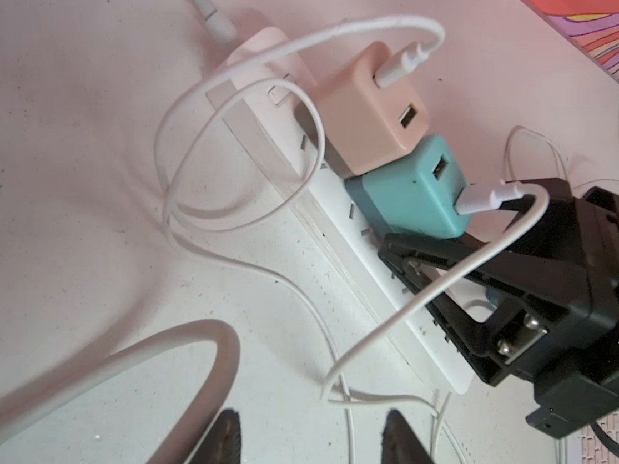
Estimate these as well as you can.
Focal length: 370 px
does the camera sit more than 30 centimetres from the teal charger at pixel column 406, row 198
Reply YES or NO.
NO
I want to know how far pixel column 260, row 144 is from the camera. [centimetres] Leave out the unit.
17.5
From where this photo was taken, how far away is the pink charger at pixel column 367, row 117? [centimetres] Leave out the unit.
14.8
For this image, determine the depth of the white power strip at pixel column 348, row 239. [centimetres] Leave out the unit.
18.7
